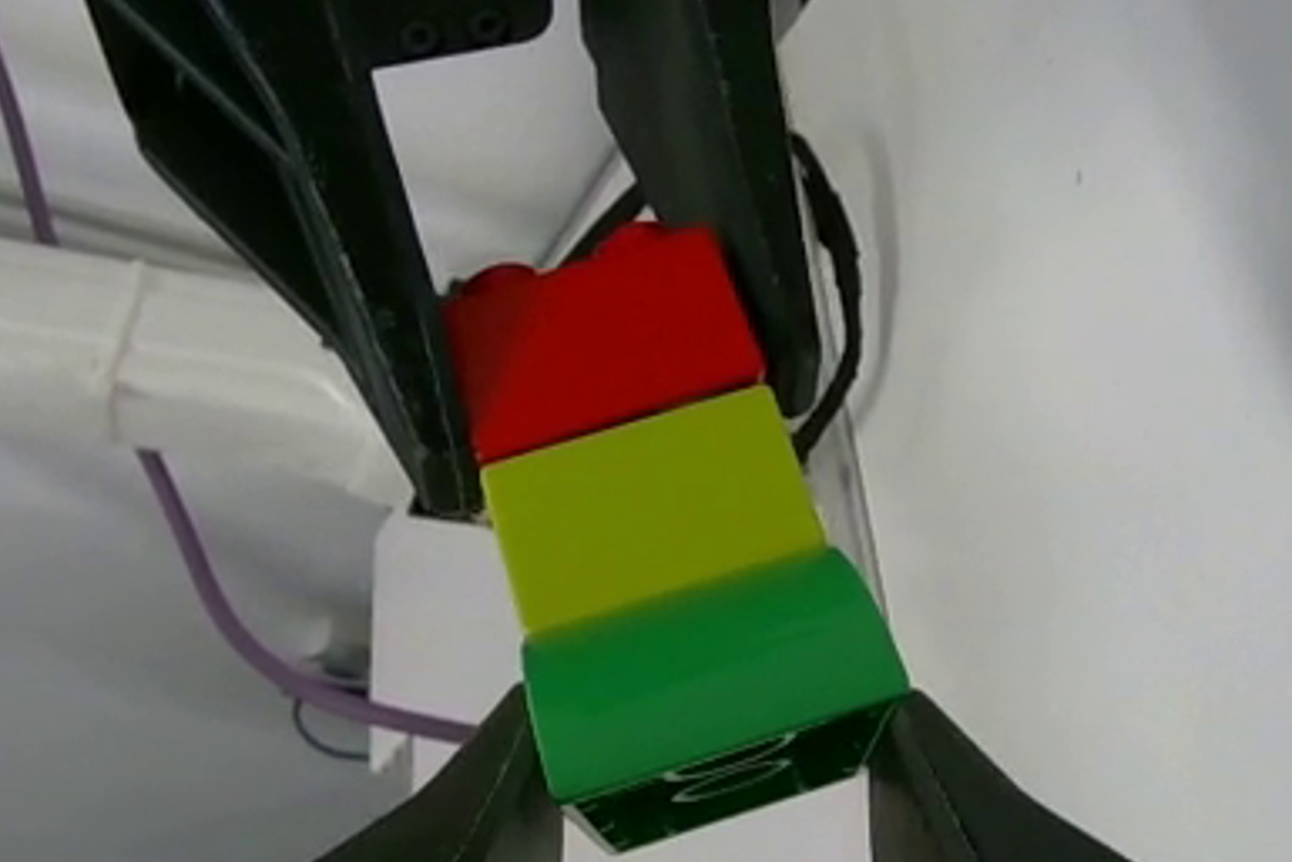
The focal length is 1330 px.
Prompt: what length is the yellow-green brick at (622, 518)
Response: 1.2 inches

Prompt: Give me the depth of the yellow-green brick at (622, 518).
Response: 5.2 inches

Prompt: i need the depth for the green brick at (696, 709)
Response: 4.6 inches

